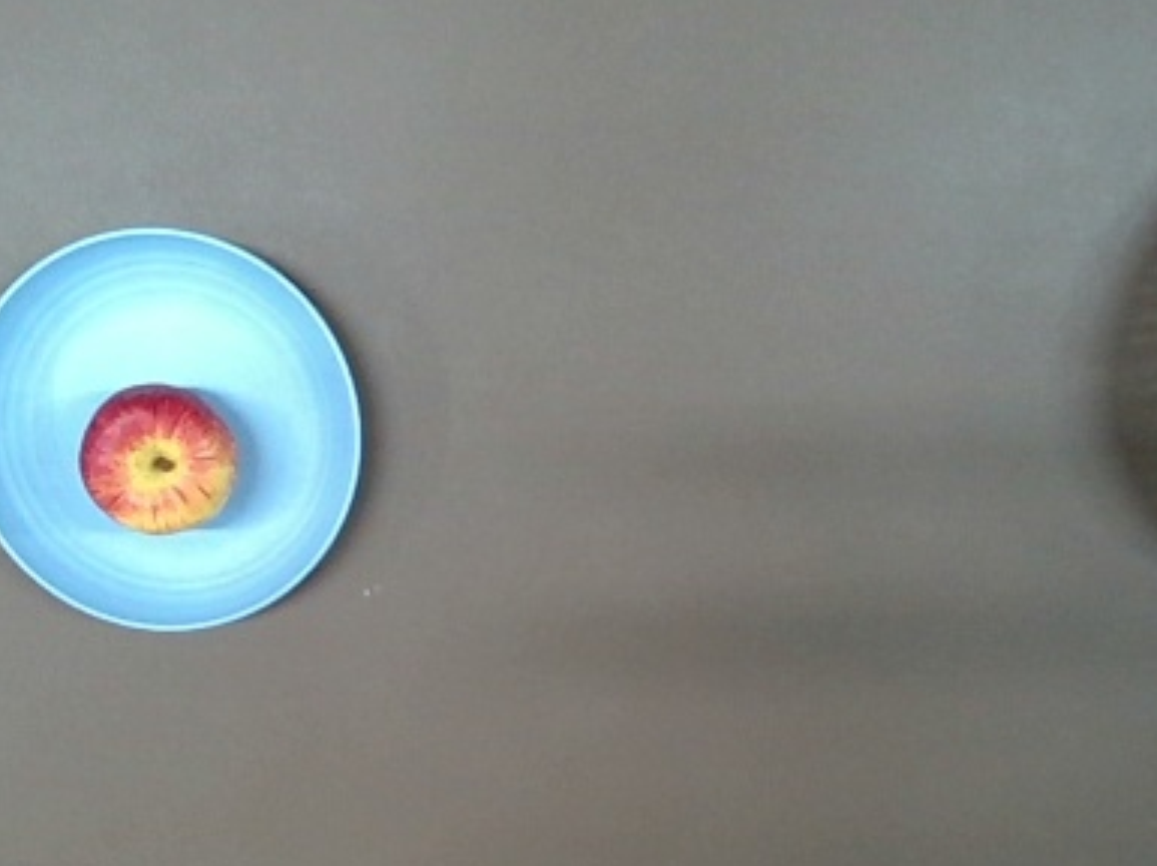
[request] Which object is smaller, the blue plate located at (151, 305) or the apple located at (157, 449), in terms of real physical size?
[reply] The apple.
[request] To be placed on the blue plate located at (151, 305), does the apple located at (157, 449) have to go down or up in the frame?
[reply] Up.
